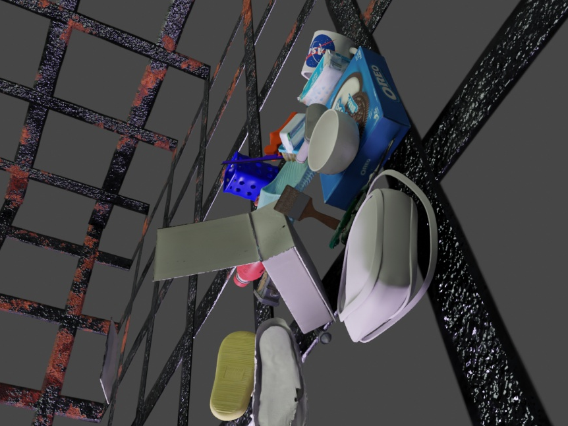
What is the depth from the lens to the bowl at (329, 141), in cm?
96.8
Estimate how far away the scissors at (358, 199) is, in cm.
94.4
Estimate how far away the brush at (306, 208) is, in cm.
97.9
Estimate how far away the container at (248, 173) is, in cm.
147.9
